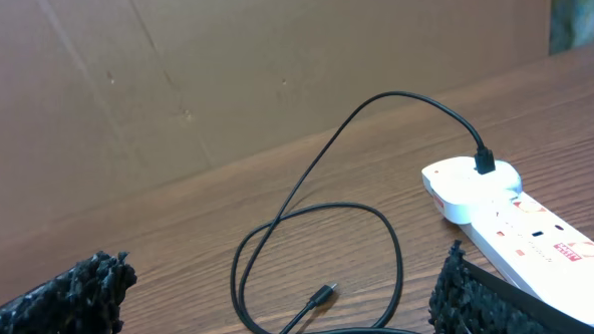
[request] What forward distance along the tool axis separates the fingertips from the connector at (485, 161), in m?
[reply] 0.187 m
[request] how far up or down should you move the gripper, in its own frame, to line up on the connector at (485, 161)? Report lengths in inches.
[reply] 2.2 in down
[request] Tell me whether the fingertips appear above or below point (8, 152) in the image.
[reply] below
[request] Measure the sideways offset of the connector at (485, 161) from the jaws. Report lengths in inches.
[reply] 7.0 in right
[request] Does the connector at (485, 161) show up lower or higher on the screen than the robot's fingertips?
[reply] higher
